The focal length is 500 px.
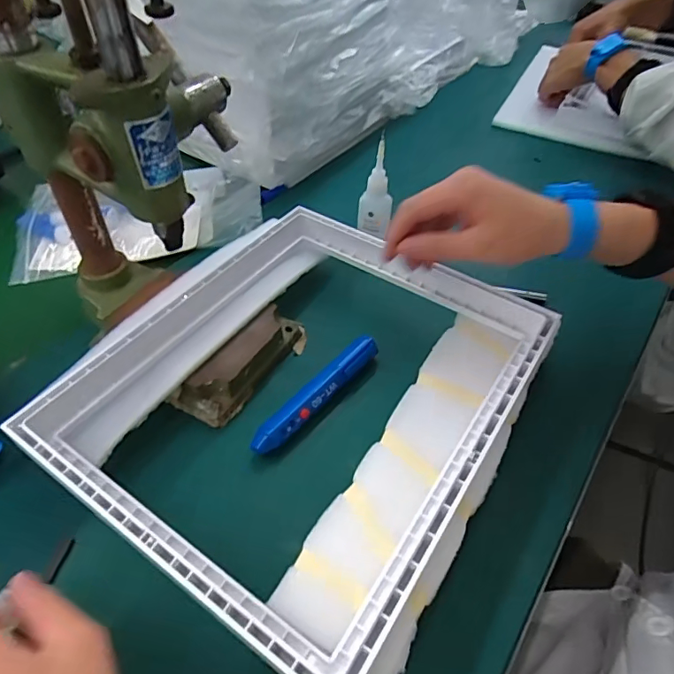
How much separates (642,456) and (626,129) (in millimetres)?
726

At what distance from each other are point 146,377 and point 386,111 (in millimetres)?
549

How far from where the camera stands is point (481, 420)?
37.0 cm

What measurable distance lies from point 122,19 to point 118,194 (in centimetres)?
11.3

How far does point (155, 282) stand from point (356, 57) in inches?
14.61

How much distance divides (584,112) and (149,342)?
0.671m

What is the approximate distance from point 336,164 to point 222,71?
0.673ft

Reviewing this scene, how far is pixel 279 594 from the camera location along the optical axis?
0.980 ft

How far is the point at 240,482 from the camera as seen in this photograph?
38.5 centimetres

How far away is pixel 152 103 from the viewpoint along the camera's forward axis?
29.5cm

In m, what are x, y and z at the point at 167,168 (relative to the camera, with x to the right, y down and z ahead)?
(-0.109, -0.109, 0.325)

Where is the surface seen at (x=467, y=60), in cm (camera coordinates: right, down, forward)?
(23.8, -50.4, 91.9)

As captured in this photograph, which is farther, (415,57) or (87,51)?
(415,57)

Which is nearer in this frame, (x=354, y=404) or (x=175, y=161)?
(x=175, y=161)

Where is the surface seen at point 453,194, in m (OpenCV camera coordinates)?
(0.087, -0.107, 0.378)

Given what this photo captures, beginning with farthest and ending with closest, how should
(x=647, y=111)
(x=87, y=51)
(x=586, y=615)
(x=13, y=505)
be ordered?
(x=647, y=111) > (x=586, y=615) > (x=13, y=505) > (x=87, y=51)

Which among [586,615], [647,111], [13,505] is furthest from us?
[647,111]

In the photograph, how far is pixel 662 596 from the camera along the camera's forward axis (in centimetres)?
46.3

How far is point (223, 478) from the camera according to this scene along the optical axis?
386 millimetres

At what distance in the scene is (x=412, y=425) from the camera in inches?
14.90

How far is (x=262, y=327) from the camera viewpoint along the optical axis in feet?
1.444

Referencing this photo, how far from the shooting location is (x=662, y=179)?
606 mm
